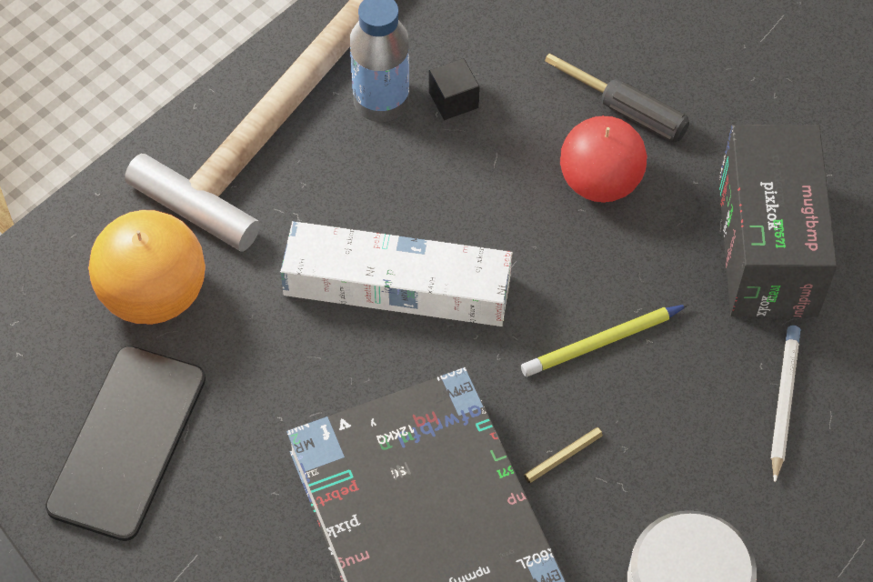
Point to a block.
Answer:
[454,89]

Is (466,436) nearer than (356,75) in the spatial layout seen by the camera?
Yes

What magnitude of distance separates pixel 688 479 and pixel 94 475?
422 mm

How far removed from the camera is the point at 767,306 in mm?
1368

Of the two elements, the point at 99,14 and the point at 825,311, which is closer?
the point at 825,311

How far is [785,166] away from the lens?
1360 mm

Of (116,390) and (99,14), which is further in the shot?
(99,14)

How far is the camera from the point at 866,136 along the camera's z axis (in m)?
1.465

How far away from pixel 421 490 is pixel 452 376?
0.092 meters

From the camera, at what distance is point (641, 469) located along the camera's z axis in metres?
1.318

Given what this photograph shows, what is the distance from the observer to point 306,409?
134.1 cm

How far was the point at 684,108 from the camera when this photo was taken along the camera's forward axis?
4.850ft

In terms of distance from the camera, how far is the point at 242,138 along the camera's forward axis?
1.430m

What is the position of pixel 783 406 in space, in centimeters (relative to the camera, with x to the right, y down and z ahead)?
(25.1, 8.3, 133.4)

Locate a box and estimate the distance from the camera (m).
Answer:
(396,274), 1.357 m

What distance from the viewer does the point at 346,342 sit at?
136.9cm

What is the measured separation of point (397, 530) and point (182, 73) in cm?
150.0

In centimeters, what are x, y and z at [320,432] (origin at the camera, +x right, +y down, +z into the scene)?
(-8.1, 9.9, 129.3)

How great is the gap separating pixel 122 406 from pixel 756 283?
46.8cm
